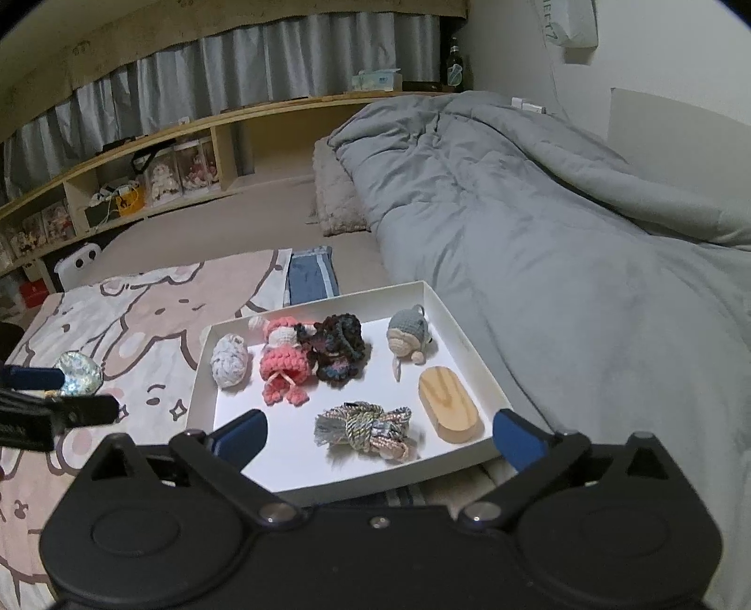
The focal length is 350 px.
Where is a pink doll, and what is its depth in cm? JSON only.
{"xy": [285, 365], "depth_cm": 38.3}
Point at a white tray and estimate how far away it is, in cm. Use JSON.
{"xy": [303, 473], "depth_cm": 31.6}
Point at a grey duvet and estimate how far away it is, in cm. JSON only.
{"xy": [598, 286], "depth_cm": 30.6}
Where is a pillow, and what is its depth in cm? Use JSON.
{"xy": [337, 202], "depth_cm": 83.0}
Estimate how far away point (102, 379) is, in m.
0.416
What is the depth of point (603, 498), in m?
0.052
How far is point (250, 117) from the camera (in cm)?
95.5
